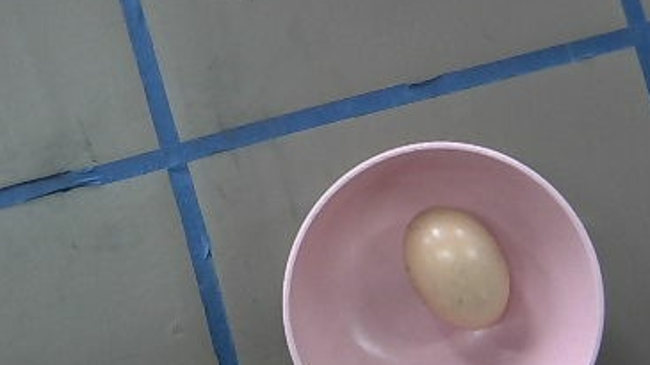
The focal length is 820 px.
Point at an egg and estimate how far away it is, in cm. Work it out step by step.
Pixel: (455, 259)
Edges: (427, 209), (486, 327)
Size in pixels = sqrt((486 - 427)^2 + (327 - 209)^2) = 132 px
Real size ≈ 5.9 cm
Depth = focal length * real size / size in pixels = 820 * 5.9 / 132 = 36.7 cm
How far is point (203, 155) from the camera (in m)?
0.408
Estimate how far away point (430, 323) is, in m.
0.396
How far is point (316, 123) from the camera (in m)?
0.410
